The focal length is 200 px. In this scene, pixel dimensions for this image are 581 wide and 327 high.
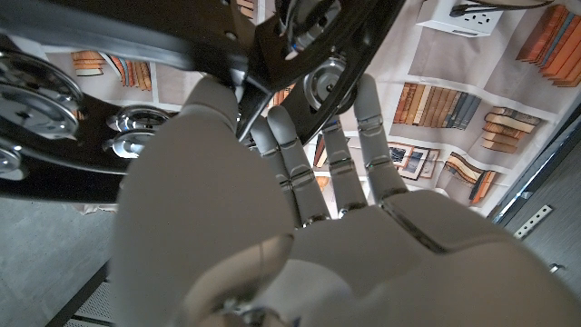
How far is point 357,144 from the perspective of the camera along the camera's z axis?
2.088 feet

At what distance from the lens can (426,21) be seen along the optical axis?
46.5 centimetres

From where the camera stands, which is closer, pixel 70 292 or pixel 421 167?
pixel 421 167

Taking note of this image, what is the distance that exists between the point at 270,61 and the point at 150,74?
66.8 centimetres

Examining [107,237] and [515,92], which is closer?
[515,92]

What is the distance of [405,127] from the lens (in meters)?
0.60

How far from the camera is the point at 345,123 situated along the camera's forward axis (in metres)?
0.61

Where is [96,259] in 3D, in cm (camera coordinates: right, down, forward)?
(-121.1, 53.4, 129.3)

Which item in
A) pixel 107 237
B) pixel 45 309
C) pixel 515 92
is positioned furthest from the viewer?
pixel 107 237

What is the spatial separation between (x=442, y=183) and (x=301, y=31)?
2.528 feet

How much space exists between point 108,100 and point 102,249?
114.2 centimetres

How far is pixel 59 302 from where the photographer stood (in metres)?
1.11

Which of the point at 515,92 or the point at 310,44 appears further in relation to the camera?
the point at 515,92

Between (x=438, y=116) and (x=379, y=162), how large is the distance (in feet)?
2.04

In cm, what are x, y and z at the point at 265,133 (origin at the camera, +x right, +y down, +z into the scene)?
(-1.4, -2.1, 13.5)

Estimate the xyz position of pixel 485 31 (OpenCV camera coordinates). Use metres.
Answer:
(0.436, -0.276, 0.443)

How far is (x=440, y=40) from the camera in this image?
51.0cm

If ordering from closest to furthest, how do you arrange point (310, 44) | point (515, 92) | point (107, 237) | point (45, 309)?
point (310, 44), point (515, 92), point (45, 309), point (107, 237)

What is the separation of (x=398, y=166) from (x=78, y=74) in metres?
1.05

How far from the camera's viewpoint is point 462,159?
619 millimetres

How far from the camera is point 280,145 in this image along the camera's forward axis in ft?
0.44

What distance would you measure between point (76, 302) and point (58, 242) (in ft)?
1.28

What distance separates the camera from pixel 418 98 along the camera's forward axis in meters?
0.56
